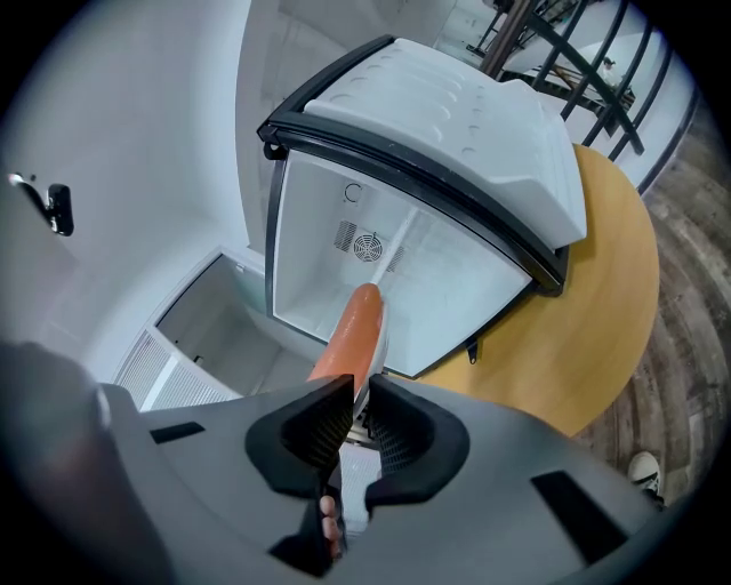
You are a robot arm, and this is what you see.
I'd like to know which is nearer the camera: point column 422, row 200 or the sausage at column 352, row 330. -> sausage at column 352, row 330
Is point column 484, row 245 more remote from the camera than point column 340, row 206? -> Nope
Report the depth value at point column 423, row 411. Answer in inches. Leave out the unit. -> 2.5
